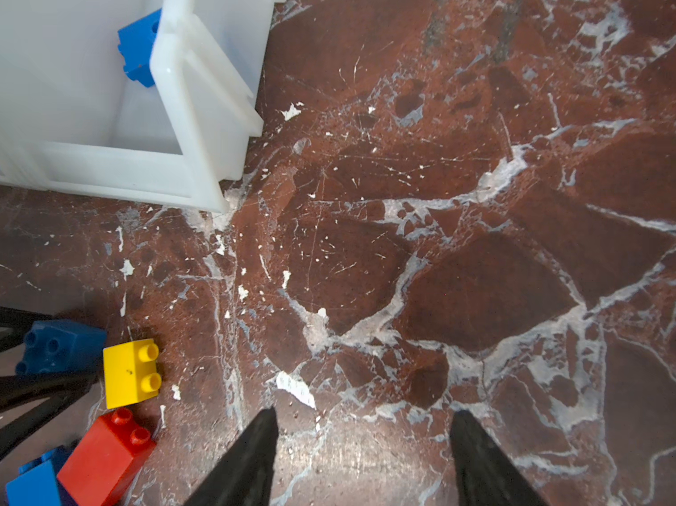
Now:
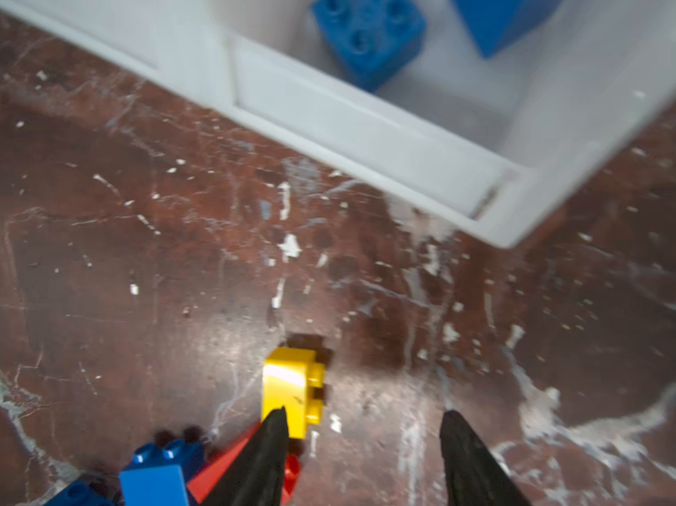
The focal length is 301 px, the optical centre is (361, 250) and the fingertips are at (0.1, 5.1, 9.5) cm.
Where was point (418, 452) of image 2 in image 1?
[239, 395]
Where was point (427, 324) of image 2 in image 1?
[226, 291]
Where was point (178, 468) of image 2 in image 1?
[49, 463]
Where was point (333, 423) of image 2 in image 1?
[174, 393]
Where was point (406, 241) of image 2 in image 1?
[201, 238]
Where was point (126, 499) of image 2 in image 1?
out of view
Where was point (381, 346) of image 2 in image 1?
[198, 318]
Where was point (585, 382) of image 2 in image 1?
[341, 295]
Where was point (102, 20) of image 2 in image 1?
out of view
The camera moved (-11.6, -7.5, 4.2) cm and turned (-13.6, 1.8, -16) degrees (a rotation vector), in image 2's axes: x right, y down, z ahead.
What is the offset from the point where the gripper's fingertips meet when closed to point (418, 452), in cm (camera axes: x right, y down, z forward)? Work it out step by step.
Same point in image 1: (239, 395)
Lens distortion: small
Without the rotation = (239, 395) rotated by (13.6, -1.8, 16) degrees = (213, 280)
Disparity in x = 213 - 418 = -205 px
Pixels from centre = 213 - 361 = -148 px
Depth = (focal length · move right - pixels from centre · move ahead) / disparity = (301 · (-11.6) - (-148) · 4.2) / (-205) = (-3491.6 - (-621.6)) / (-205) = -2870 / (-205) = 14.0 cm
Right of the camera ≈ 2.7 cm
Down from the camera ≈ 8.8 cm
Offset = (right, down, depth) - fingertips = (2.7, 8.8, 14.0) - (0.1, 5.1, 9.5) = (2.6, 3.7, 4.5) cm
If I closed now, would that point be between the fingertips? no
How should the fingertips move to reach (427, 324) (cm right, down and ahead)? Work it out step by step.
Same point in image 1: (226, 291)
Lens distortion: small
Without the rotation = (226, 291) rotated by (13.6, -1.8, 16) degrees = (217, 179)
Disparity in x = 217 - 427 = -210 px
Pixels from centre = 217 - 361 = -144 px
Depth = (focal length · move right - pixels from centre · move ahead) / disparity = (301 · (-11.6) - (-144) · 4.2) / (-210) = (-3491.6 - (-604.8)) / (-210) = -2886.8 / (-210) = 13.7 cm
Right of the camera ≈ 3.0 cm
Down from the camera ≈ 3.1 cm
Offset = (right, down, depth) - fingertips = (3.0, 3.1, 13.7) - (0.1, 5.1, 9.5) = (2.9, -2.0, 4.2) cm
If I closed now, would that point be between the fingertips? no
